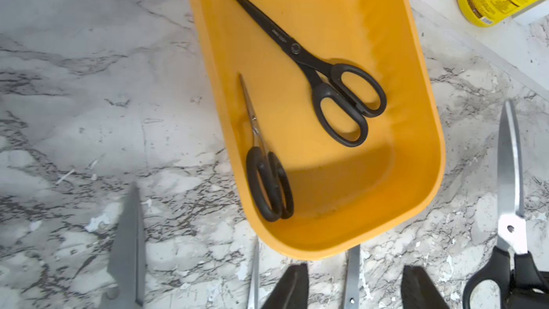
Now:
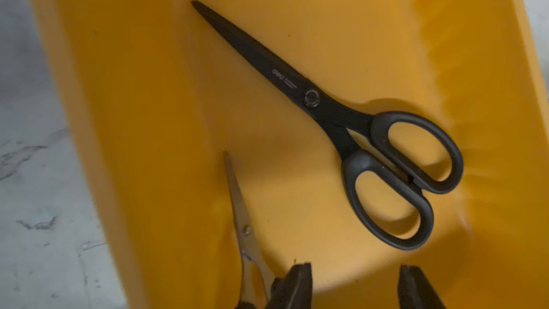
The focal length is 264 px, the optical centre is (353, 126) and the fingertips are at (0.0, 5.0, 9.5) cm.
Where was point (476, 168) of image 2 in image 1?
[393, 102]
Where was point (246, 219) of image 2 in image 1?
[253, 113]
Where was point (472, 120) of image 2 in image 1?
[390, 74]
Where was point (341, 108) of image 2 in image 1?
[313, 58]
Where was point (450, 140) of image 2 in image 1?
[379, 86]
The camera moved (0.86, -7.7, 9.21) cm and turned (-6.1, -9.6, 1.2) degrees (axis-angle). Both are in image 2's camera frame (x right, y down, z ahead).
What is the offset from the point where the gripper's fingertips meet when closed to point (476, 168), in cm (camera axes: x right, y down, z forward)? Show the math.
Same point in image 1: (393, 102)
Lens distortion: small
With the camera's turn undone = (393, 102) rotated by (6.1, 9.6, -1.2) degrees = (440, 70)
Disparity in y = 70 − 168 = -98 px
Pixels from centre = 70 − 126 = -56 px
Depth = (focal length × move down − pixels from centre × move ahead) / disparity = (264 × (-7.7) − (-56) × 9.21) / (-98) = (-2032.8 − (-515.76)) / (-98) = -1517.04 / (-98) = 15.5 cm
Right of the camera ≈ 7.2 cm
Down from the camera ≈ 2.3 cm
From the fingertips = (right, down, depth) − fingertips = (7.2, 2.3, 15.5) − (0.0, 5.0, 9.5) = (7.2, -2.7, 6.0) cm
Would closing now pinch that exact spot? no
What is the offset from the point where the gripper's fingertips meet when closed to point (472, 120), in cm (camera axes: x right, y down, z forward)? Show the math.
Same point in image 1: (390, 74)
Lens distortion: small
With the camera's turn undone = (390, 74) rotated by (6.1, 9.6, -1.2) degrees = (437, 40)
Disparity in y = 40 − 120 = -80 px
Pixels from centre = 40 − 126 = -86 px
Depth = (focal length × move down − pixels from centre × move ahead) / disparity = (264 × (-7.7) − (-86) × 9.21) / (-80) = (-2032.8 − (-792.06)) / (-80) = -1240.74 / (-80) = 15.5 cm
Right of the camera = (x − centre x) × depth / focal length = (472 − 353) × 15.5 / 264 = 7.0 cm
Down from the camera = (y − centre y) × depth / focal length = (120 − 126) × 15.5 / 264 = -0.4 cm
From the fingertips = (right, down, depth) − fingertips = (7.0, -0.4, 15.5) − (0.0, 5.0, 9.5) = (7.0, -5.4, 6.0) cm
Would closing now pinch that exact spot? no
